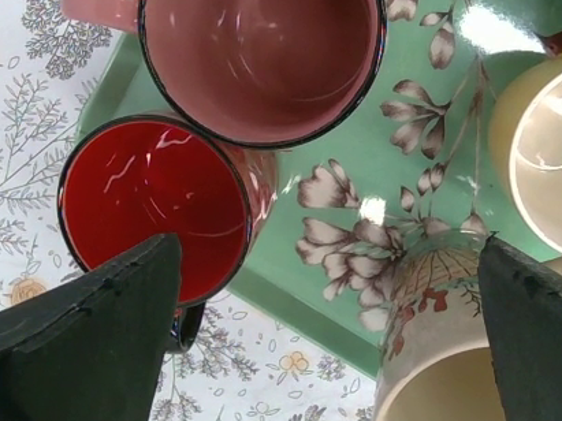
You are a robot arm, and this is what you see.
- dist the surface at column 33, row 131 to the surface at column 148, row 271, in centimetres?
- 26.9 cm.
- Distance from camera: which is greater, the surface at column 33, row 131 or the surface at column 514, row 10?
- The surface at column 33, row 131.
- Estimate how far the surface at column 118, row 341 lies from the surface at column 34, row 338 in the physical scene. Report lengths in centimetres.
- 2.7 cm.
- What's the z-distance of the surface at column 34, row 338 from the camera, in centimetres?
- 8.6 cm.
